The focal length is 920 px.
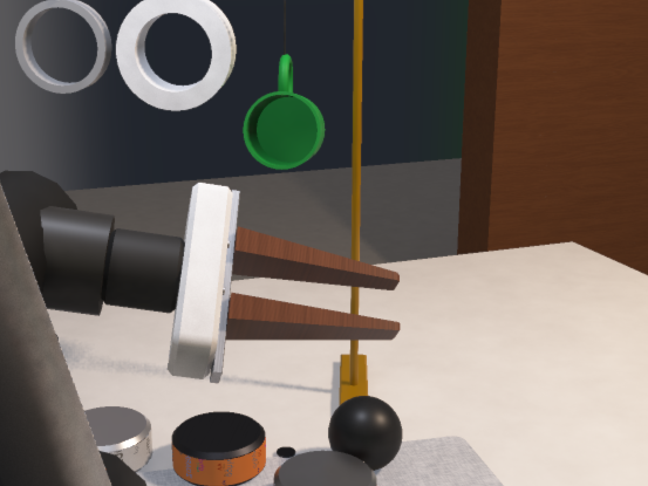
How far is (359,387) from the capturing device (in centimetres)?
97.5

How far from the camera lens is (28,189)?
1.873ft

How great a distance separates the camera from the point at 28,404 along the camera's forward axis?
12.31 inches

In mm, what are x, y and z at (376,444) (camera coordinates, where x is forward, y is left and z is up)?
(798, -45, -174)

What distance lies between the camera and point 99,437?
81.2cm

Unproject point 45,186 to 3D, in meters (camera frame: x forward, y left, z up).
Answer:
(0.586, 0.181, 0.037)

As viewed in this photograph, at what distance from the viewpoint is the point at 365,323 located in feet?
1.939

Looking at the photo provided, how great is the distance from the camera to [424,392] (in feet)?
3.252

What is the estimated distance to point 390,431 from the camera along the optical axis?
2.644 ft

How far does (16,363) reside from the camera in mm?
308

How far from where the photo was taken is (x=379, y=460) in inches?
31.69
